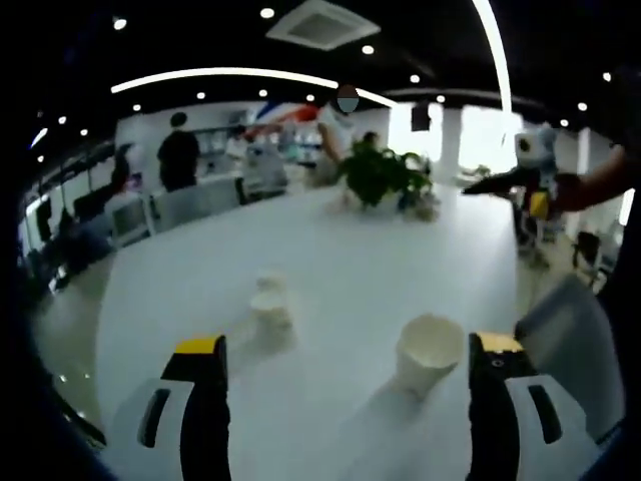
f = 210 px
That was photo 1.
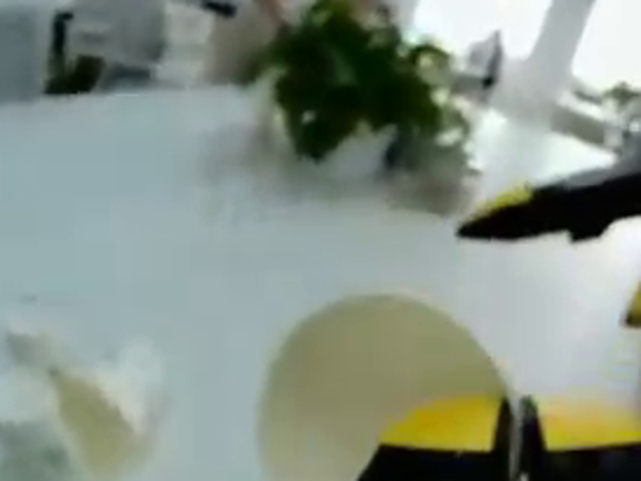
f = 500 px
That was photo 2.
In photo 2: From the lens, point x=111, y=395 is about 0.31 m away.
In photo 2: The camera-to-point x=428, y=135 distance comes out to 0.84 m.
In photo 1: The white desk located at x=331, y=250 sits 0.60 m from the camera.
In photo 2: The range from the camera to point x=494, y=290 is 0.64 m.
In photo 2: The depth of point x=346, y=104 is 0.77 m.
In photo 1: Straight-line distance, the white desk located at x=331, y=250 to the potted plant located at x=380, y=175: 0.37 m.
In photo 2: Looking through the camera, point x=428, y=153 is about 0.86 m away.
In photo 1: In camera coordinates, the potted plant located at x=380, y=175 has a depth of 0.76 m.
